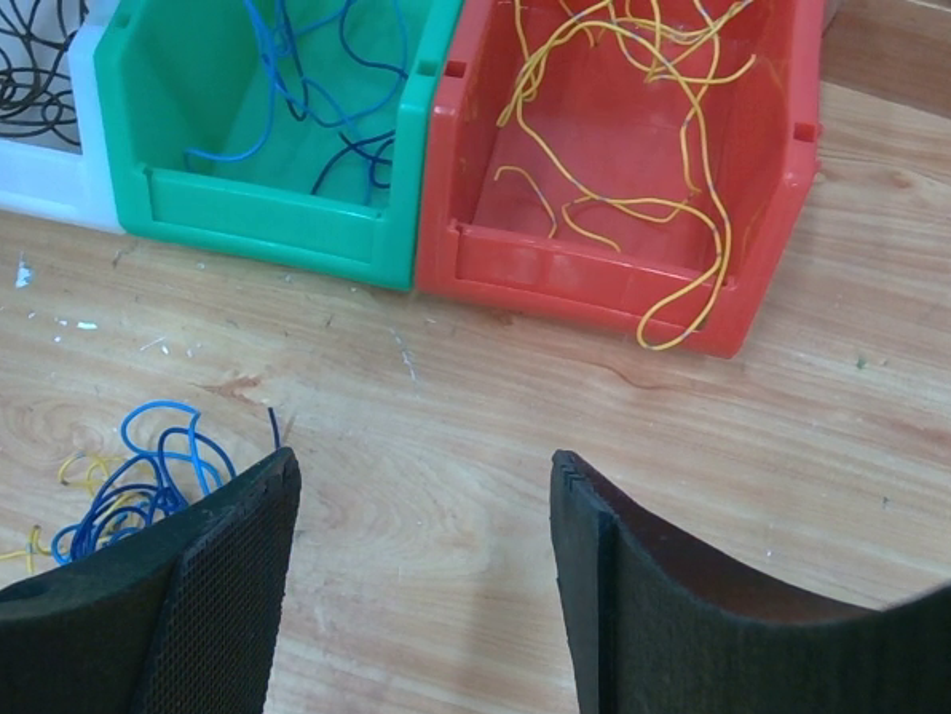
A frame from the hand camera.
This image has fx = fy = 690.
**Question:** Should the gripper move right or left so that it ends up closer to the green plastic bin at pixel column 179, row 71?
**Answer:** left

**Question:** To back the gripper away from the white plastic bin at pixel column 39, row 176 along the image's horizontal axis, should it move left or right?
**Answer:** right

